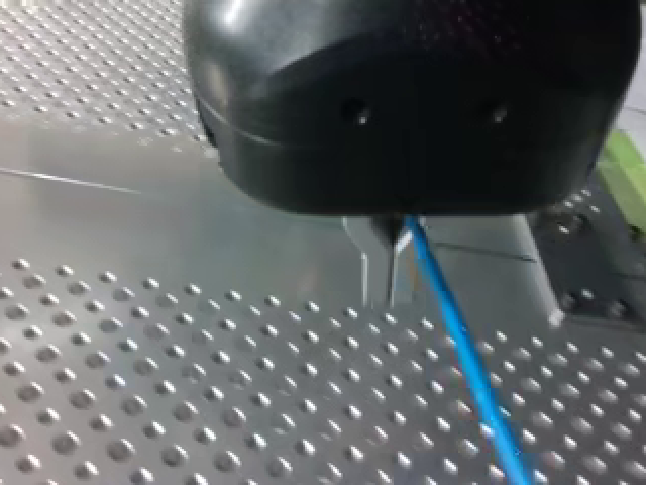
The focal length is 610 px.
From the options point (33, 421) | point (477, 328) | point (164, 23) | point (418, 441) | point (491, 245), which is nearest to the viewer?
point (33, 421)

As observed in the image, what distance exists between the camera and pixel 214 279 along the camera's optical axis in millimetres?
314

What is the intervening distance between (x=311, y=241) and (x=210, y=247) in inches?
2.26

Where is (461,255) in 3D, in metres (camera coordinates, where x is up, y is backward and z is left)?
(-0.008, -0.367, -0.084)

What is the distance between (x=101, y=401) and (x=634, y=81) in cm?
65.4

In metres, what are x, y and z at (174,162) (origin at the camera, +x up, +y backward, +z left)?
(0.049, -0.385, 0.092)

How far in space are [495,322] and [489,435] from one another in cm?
7.4

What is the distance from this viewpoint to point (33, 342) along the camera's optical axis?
266 millimetres

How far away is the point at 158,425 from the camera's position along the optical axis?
0.805ft

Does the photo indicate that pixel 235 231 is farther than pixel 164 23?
No

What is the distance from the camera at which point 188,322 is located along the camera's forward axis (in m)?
0.289

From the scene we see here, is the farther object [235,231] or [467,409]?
[235,231]

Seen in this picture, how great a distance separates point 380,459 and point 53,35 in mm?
411

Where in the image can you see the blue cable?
(459, 354)

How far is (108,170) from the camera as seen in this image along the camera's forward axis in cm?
36.7

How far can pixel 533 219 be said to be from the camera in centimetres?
40.2

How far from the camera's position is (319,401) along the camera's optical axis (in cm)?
26.7

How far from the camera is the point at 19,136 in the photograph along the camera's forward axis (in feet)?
1.236
